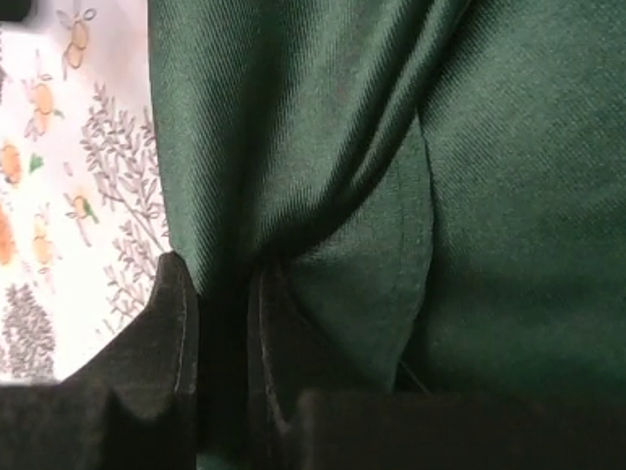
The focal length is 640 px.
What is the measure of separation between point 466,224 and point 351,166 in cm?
2.3

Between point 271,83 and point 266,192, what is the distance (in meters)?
0.021

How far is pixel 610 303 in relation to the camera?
10.7cm

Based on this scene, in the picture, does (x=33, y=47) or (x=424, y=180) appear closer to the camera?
(x=424, y=180)

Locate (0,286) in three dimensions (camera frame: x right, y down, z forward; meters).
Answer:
(-0.143, 0.024, 0.279)

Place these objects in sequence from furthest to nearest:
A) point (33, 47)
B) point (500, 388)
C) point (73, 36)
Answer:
point (33, 47) > point (73, 36) > point (500, 388)

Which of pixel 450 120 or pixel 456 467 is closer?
pixel 456 467

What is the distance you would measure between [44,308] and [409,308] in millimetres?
180

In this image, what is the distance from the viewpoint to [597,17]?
0.097 m

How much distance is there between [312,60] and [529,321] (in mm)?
61

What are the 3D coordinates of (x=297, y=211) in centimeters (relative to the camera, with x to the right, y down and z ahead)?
(-0.3, -0.5, 12.4)

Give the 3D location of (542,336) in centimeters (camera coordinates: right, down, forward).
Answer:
(3.9, 1.7, 11.5)

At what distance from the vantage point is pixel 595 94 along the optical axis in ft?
0.328

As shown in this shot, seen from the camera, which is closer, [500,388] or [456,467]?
[456,467]

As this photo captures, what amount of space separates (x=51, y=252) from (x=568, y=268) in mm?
191

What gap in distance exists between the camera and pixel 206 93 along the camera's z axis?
0.120 meters

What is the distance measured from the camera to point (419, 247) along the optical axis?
122 millimetres

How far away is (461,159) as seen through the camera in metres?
0.115

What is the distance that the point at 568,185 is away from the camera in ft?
0.346

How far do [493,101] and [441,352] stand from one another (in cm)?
4.8

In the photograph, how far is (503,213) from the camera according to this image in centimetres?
11.3

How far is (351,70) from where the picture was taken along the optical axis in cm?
11.6

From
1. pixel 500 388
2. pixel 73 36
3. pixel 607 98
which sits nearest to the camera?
pixel 607 98
